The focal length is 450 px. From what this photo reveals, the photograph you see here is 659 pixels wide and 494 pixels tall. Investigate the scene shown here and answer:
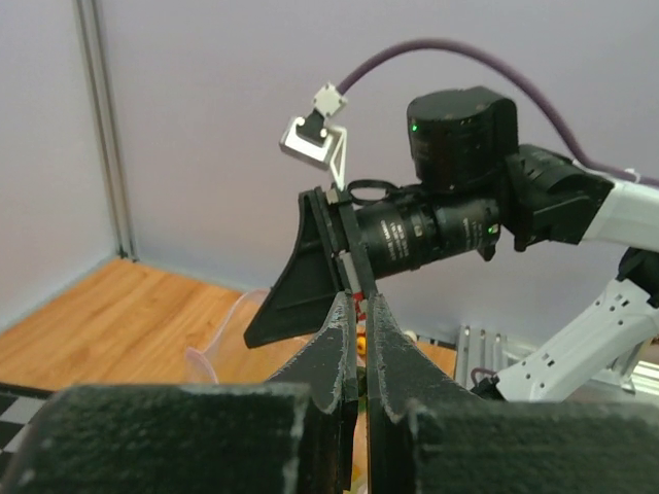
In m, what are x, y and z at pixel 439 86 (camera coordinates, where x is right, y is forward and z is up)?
(0.166, 0.661, 0.242)

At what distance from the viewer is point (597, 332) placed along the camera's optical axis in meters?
0.465

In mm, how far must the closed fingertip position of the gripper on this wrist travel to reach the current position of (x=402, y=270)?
182

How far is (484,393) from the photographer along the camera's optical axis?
0.512m

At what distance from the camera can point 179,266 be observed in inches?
39.05

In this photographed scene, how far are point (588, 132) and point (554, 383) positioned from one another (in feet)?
1.249

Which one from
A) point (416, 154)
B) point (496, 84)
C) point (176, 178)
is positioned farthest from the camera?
point (176, 178)

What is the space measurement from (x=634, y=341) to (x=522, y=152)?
274mm

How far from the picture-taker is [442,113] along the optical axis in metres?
0.280

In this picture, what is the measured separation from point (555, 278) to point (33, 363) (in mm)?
845

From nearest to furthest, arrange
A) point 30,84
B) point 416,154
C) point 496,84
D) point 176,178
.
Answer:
point 416,154 < point 496,84 < point 30,84 < point 176,178

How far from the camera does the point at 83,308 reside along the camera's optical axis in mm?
809

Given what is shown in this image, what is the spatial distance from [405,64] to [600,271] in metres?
0.474

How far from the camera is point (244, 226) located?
0.891 meters

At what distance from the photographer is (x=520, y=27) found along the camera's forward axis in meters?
0.591

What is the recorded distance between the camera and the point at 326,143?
32.8 centimetres

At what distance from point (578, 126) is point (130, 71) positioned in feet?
2.450

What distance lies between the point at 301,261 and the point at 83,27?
70.4 cm

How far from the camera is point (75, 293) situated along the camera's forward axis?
2.761 ft

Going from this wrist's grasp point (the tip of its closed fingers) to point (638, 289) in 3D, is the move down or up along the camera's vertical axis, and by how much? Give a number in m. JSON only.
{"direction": "down", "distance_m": 0.028}

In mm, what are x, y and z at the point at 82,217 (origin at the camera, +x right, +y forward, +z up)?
(-465, 881, 55)

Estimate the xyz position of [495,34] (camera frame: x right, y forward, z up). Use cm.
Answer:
(23.3, 60.5, 29.8)

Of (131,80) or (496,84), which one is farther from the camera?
(131,80)

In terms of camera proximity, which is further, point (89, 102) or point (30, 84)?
point (89, 102)

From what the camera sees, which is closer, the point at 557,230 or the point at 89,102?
the point at 557,230

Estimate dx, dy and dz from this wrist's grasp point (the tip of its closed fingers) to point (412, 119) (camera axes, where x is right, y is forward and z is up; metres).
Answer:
(0.043, 0.138, 0.101)

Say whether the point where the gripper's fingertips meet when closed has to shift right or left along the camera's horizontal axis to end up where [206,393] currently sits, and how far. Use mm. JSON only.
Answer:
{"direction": "left", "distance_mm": 21}
